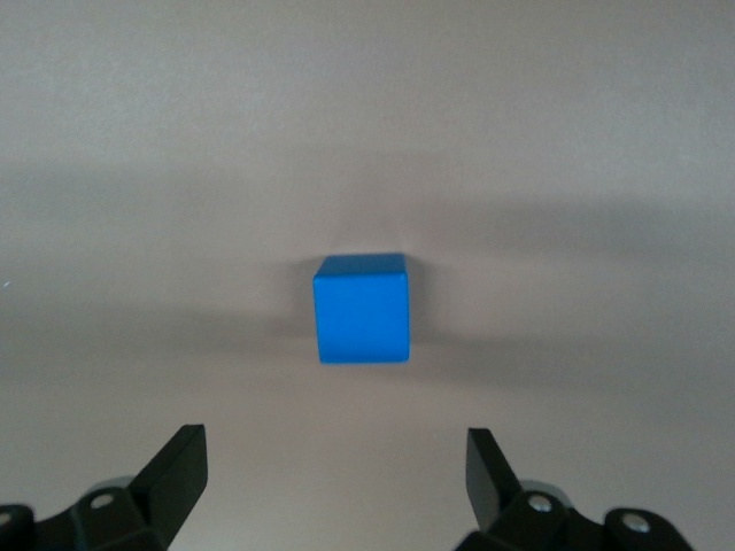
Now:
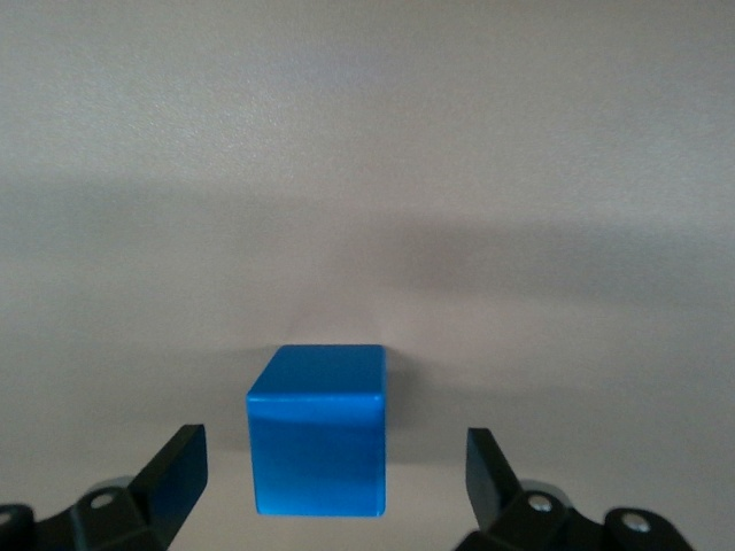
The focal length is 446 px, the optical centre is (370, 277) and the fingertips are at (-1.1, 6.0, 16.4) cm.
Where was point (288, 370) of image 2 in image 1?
[339, 264]
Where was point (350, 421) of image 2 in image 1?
[385, 293]
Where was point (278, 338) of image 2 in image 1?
[326, 249]
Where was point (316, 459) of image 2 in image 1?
[361, 320]
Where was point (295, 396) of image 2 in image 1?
[346, 277]
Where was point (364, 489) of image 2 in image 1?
[394, 340]
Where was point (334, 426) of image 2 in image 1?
[373, 296]
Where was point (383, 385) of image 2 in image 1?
[406, 271]
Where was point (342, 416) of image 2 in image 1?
[379, 289]
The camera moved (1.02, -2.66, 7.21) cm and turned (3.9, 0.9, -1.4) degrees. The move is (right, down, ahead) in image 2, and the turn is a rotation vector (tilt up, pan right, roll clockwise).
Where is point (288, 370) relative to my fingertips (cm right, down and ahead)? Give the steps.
In image 1: (339, 264)
Lens distortion: small
With the camera's turn undone = (339, 264) rotated by (-3.9, -0.9, 1.4) degrees = (332, 294)
Disparity in y = 294 − 370 = -76 px
Pixels from centre = 294 − 277 = 17 px
Depth = (focal length × move down − pixels from centre × move ahead) ÷ disparity = (446 × (-2.66) − 17 × 7.21) ÷ (-76) = (-1186.36 − 122.57) ÷ (-76) = -1308.93 ÷ (-76) = 17.2 cm
Right of the camera = (x − centre x) × depth ÷ focal length = (288 − 370) × 17.2 ÷ 446 = -3.2 cm
Down from the camera = (y − centre y) × depth ÷ focal length = (370 − 277) × 17.2 ÷ 446 = 3.6 cm
From the fingertips = (right, down, depth) − fingertips = (-3.2, 3.6, 17.2) − (-1.1, 6.0, 16.4) = (-2.1, -2.4, 0.8) cm
If I closed now, would that point be between the fingertips? no
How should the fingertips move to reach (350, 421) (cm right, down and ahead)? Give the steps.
In image 1: (385, 293)
Lens distortion: small
With the camera's turn undone = (385, 293) rotated by (-3.9, -0.9, 1.4) degrees = (377, 324)
Disparity in y = 324 − 421 = -97 px
Pixels from centre = 324 − 277 = 47 px
Depth = (focal length × move down − pixels from centre × move ahead) ÷ disparity = (446 × (-2.66) − 47 × 7.21) ÷ (-97) = (-1186.36 − 338.87) ÷ (-97) = -1525.23 ÷ (-97) = 15.7 cm
Right of the camera = (x − centre x) × depth ÷ focal length = (350 − 370) × 15.7 ÷ 446 = -0.7 cm
Down from the camera = (y − centre y) × depth ÷ focal length = (421 − 277) × 15.7 ÷ 446 = 5.1 cm
From the fingertips = (right, down, depth) − fingertips = (-0.7, 5.1, 15.7) − (-1.1, 6.0, 16.4) = (0.4, -0.9, -0.7) cm
If I closed now, would that point be between the fingertips? yes
